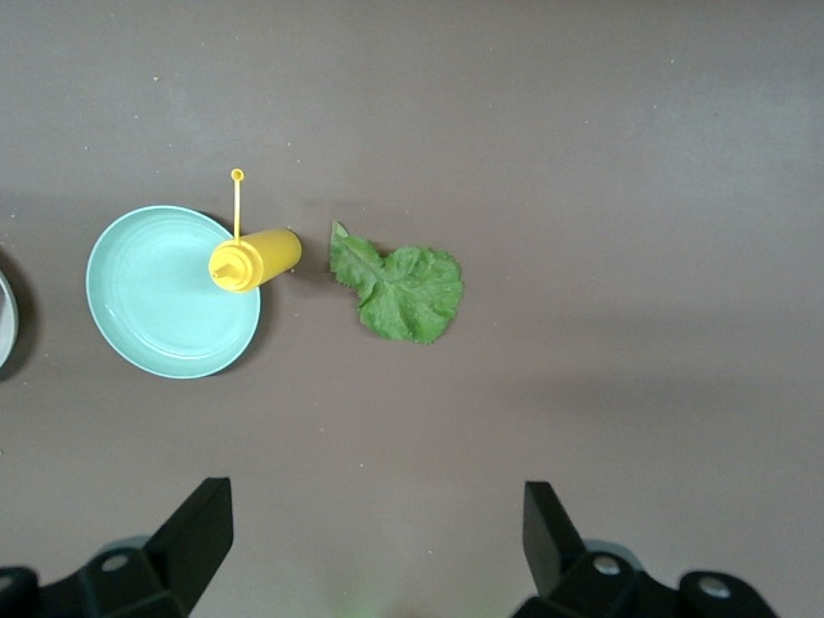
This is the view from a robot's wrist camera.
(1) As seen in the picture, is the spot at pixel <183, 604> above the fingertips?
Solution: No.
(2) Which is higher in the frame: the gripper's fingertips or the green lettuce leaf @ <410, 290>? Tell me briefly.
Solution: The green lettuce leaf @ <410, 290> is higher in the frame.
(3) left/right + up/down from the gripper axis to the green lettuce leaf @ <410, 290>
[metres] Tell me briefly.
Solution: Go 0.009 metres right and 0.037 metres up.
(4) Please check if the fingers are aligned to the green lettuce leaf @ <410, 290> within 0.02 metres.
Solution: No.
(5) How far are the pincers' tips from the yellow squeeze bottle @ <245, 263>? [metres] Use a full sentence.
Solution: From the end effector fingertips to the yellow squeeze bottle @ <245, 263> it is 0.307 metres.
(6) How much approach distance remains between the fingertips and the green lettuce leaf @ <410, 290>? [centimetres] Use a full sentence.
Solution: To be level with the green lettuce leaf @ <410, 290>, the gripper must still advance 40.7 centimetres.
